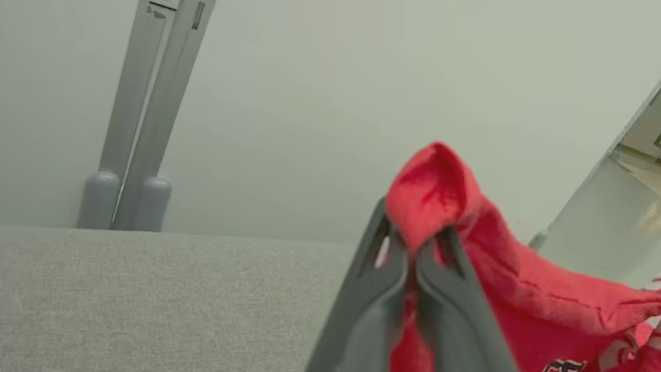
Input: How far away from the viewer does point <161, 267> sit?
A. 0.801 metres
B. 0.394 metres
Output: B
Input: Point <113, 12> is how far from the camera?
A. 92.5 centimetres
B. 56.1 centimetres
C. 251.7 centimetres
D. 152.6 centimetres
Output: B
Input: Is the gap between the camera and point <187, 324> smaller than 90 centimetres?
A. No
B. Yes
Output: B
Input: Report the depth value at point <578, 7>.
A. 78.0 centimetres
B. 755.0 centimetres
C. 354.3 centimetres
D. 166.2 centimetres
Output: A
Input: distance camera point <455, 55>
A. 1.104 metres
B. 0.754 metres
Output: B
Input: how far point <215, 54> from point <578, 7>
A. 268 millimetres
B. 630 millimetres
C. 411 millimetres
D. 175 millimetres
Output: B
